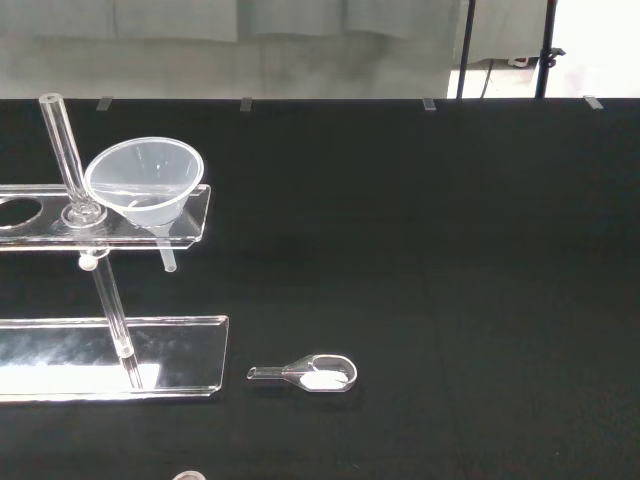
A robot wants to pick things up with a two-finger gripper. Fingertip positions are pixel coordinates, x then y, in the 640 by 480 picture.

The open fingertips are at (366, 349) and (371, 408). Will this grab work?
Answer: No

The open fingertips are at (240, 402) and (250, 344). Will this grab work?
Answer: No

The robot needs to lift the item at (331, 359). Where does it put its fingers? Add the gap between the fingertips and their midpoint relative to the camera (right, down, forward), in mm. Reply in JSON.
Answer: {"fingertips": [[317, 394], [328, 347]], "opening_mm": 58, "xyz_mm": [0, 128, 605]}

